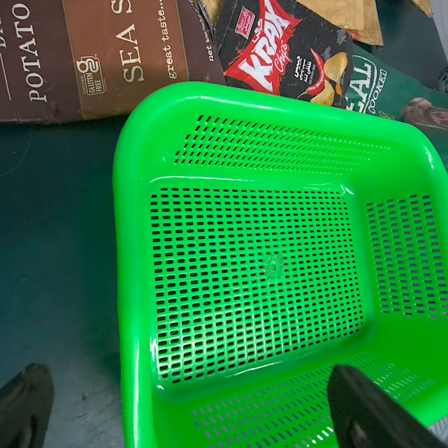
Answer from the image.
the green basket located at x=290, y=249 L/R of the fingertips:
right
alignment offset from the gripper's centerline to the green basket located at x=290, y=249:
right by 4.4 inches; down by 3.6 inches
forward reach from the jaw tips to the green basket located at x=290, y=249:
8.6 inches
